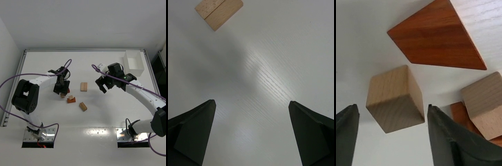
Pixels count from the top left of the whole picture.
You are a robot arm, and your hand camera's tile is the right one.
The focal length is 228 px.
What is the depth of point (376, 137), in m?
0.208
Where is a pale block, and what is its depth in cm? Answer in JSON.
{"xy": [491, 105], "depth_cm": 14.7}
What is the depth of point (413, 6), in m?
0.132
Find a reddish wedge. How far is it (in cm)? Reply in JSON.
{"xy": [437, 37], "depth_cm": 11.4}
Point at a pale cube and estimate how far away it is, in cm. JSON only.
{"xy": [395, 97], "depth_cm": 13.7}
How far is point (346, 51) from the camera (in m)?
0.151
